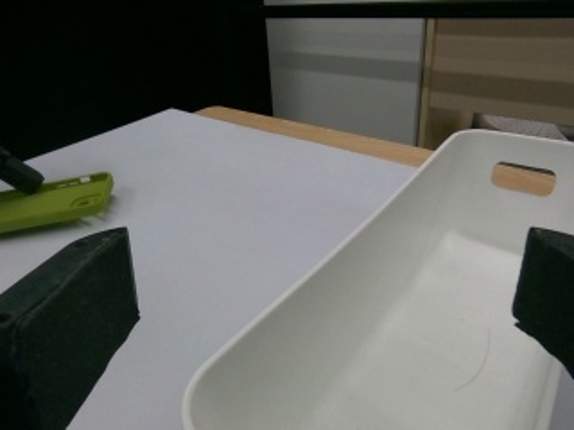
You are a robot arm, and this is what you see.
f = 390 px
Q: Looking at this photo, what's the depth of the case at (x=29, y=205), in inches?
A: The case at (x=29, y=205) sits about 16.8 inches away.
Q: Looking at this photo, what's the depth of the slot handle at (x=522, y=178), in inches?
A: The slot handle at (x=522, y=178) sits about 17.3 inches away.
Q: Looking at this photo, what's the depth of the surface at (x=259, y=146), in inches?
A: The surface at (x=259, y=146) sits about 21.7 inches away.
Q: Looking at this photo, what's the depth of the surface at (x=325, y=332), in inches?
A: The surface at (x=325, y=332) sits about 7.9 inches away.
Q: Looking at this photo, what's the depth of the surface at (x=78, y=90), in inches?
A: The surface at (x=78, y=90) sits about 46.8 inches away.
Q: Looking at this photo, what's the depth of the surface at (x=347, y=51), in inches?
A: The surface at (x=347, y=51) sits about 61.6 inches away.
